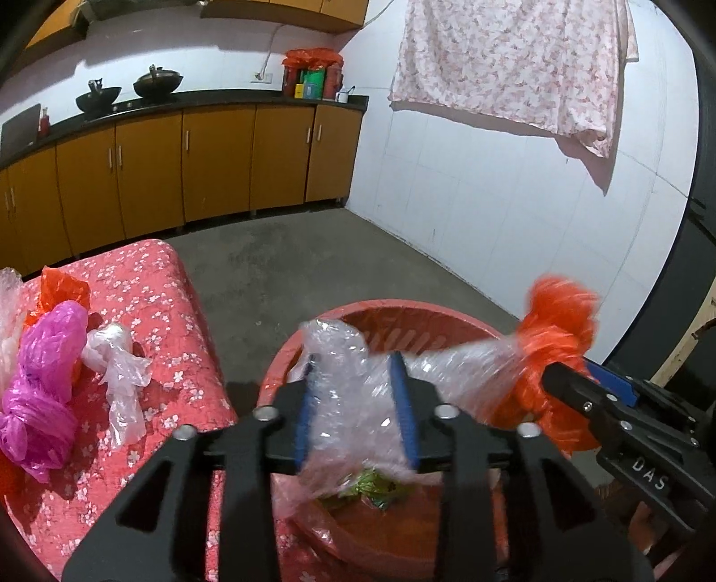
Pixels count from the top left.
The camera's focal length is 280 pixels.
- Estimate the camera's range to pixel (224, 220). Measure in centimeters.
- roughly 156.4cm
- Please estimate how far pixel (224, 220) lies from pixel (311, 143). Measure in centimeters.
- roughly 72.6cm
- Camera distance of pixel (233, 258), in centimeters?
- roughly 123.0cm
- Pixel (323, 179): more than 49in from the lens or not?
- yep
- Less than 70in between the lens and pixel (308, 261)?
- yep
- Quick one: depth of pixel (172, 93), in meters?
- roughly 1.126m
